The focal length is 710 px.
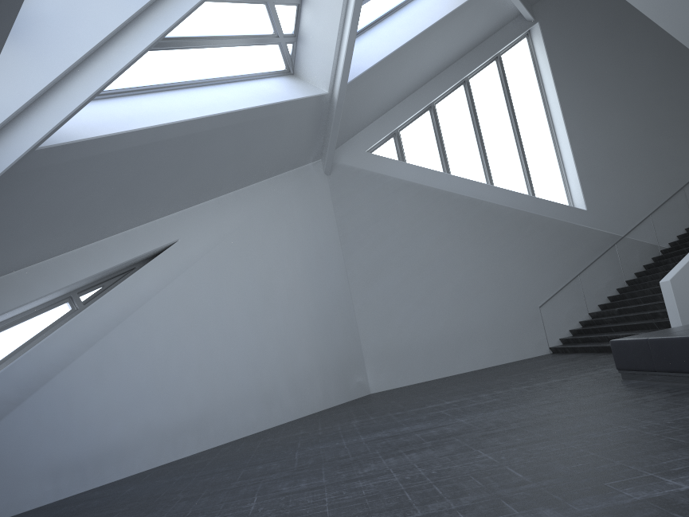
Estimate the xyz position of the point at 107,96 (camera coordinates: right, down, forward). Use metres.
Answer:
(-3.77, -2.58, 11.15)

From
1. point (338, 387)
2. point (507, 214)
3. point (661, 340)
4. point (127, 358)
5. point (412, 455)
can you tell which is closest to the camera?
point (412, 455)

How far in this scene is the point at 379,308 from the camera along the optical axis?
17.8 meters

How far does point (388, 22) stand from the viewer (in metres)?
17.7

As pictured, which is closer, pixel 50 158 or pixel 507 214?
pixel 50 158

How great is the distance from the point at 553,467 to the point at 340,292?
1182cm

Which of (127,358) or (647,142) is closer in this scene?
(127,358)

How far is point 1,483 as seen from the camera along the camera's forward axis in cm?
857

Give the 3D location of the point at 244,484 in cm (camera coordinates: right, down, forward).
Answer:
(-107, 240, 754)

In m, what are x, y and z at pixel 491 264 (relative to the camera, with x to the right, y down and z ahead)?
(3.93, 0.15, 19.04)

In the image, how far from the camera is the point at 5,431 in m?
8.76

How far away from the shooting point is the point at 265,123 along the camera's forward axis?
1418 cm

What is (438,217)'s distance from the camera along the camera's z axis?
18.8m

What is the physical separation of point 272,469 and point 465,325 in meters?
11.0

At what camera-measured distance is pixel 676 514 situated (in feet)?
12.5

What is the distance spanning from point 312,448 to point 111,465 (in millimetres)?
2992

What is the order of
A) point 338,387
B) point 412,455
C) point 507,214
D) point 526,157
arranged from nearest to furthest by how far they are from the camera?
point 412,455 < point 338,387 < point 507,214 < point 526,157

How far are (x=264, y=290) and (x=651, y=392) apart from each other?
801cm

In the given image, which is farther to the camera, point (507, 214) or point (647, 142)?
point (647, 142)

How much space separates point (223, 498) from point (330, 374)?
8955 millimetres

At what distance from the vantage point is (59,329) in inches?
391

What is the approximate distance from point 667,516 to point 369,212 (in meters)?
14.6

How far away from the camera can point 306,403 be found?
48.4 ft
